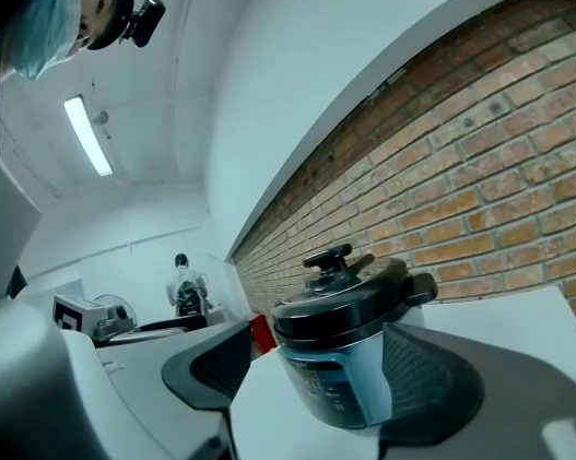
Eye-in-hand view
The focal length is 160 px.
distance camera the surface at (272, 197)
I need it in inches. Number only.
38.7

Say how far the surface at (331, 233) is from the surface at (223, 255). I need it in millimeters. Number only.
2184

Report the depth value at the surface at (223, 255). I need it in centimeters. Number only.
250.2

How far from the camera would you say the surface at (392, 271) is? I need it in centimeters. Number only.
19.2

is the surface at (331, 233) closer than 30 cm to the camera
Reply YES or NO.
NO

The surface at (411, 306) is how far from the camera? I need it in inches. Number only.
6.3

